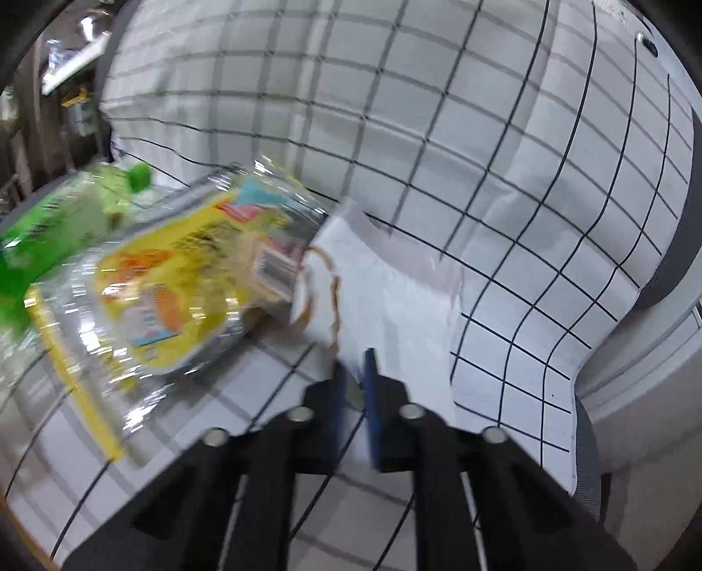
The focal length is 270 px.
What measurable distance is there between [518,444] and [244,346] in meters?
0.143

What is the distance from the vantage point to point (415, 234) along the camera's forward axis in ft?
0.693

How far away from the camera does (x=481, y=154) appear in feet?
0.498

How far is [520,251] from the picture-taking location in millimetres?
177

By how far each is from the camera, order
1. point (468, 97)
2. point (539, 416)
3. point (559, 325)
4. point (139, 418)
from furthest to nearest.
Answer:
point (559, 325)
point (539, 416)
point (468, 97)
point (139, 418)

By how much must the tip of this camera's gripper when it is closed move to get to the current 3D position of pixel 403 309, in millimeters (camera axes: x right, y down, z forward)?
(35, -28, 52)

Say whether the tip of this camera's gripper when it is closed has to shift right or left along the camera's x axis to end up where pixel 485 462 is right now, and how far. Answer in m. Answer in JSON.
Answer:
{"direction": "right", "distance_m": 0.036}

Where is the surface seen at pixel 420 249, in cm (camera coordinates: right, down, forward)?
(5.8, -3.9, 21.7)

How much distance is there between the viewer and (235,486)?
0.191ft

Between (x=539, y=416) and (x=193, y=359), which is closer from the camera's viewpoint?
(x=193, y=359)

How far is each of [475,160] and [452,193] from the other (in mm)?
31

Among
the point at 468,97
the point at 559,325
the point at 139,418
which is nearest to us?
the point at 139,418

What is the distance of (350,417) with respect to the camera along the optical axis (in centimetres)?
13.9

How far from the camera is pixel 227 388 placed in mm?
130

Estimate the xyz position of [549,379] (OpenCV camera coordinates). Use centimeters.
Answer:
(18.2, 7.6, 19.0)

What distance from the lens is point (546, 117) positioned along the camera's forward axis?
115 mm

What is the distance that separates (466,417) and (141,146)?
19.15 inches

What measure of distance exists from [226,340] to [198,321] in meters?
0.018

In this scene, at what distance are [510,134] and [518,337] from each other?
168 millimetres

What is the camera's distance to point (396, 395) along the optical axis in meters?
0.092

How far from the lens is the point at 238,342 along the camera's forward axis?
14.8cm

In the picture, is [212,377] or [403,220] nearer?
[212,377]

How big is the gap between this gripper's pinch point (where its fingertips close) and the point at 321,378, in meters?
0.030

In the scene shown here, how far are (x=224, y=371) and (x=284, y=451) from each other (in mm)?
89

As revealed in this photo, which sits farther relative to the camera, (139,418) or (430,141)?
(430,141)

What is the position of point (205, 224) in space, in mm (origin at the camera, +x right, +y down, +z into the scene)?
(-89, -44, 145)

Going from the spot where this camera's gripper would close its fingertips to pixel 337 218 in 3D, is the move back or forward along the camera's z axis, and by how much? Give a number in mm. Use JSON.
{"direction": "forward", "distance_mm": 56}
